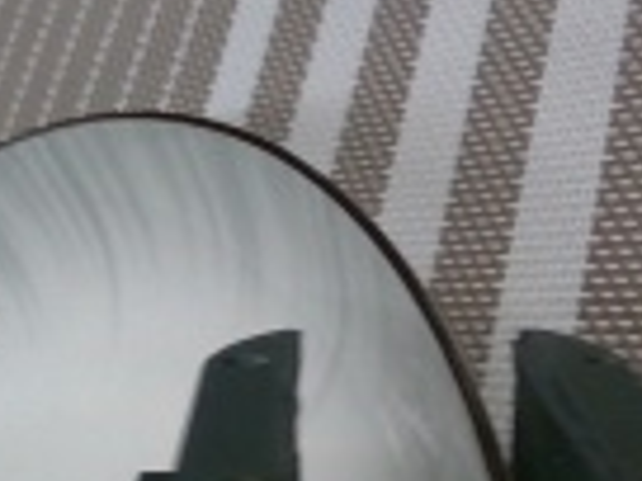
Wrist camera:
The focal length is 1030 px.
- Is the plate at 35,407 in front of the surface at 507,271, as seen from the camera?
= No
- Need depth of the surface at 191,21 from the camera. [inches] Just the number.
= 8.1
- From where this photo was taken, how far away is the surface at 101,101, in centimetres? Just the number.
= 21.3
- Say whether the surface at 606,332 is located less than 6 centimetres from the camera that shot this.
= No
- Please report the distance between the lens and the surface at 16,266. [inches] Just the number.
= 6.7
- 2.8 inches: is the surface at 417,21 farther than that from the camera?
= Yes
